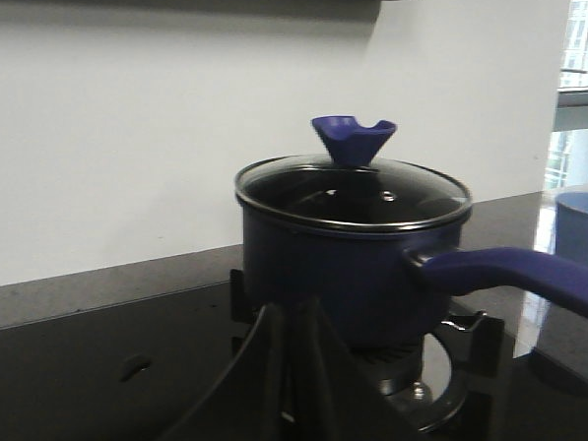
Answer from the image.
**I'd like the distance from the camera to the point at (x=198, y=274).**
Depth: 21.8 inches.

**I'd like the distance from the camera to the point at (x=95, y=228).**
Depth: 21.2 inches.

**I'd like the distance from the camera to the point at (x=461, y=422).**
Depth: 13.6 inches.

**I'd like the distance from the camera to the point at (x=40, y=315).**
Depth: 18.5 inches.

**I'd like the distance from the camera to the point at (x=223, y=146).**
Depth: 22.6 inches.

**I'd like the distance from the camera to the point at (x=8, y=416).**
Depth: 13.8 inches.

